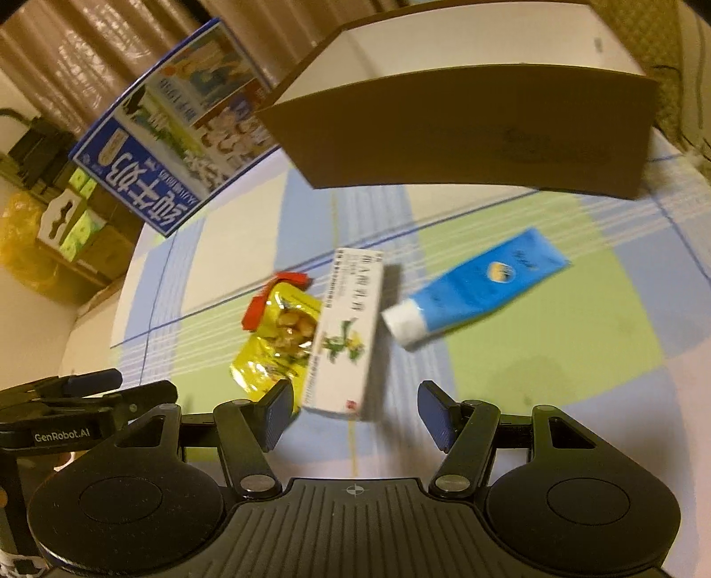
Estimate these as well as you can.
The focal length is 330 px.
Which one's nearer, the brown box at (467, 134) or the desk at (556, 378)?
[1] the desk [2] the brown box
[1] the desk
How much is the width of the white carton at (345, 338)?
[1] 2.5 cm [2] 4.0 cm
[2] 4.0 cm
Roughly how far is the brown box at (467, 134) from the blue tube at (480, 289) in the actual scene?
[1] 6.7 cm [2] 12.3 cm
[2] 12.3 cm
